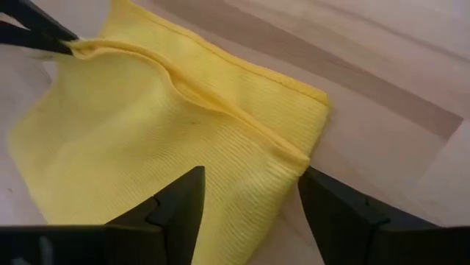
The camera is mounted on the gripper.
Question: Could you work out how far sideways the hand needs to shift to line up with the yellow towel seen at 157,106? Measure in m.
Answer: 0.060 m left

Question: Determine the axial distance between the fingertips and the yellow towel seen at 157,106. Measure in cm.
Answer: approximately 5.5 cm

